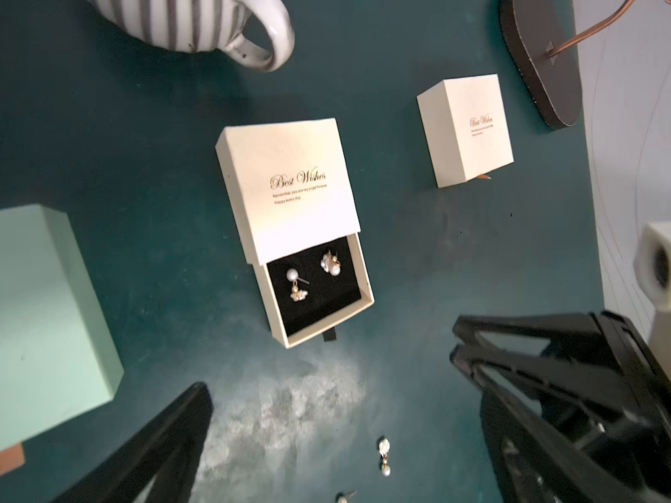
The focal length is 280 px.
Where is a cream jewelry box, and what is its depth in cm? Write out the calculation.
Location: (288, 174)
Opposite edges: (273, 124), (321, 333)
Span in the image = sqrt((321 - 273)^2 + (333 - 124)^2) = 214 px
Physical span ≈ 13.2 cm
Depth = focal length * physical span / span in the image = 280 * 13.2 / 214 = 17.3 cm
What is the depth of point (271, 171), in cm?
17.3
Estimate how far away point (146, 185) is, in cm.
17.0
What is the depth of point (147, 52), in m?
0.172
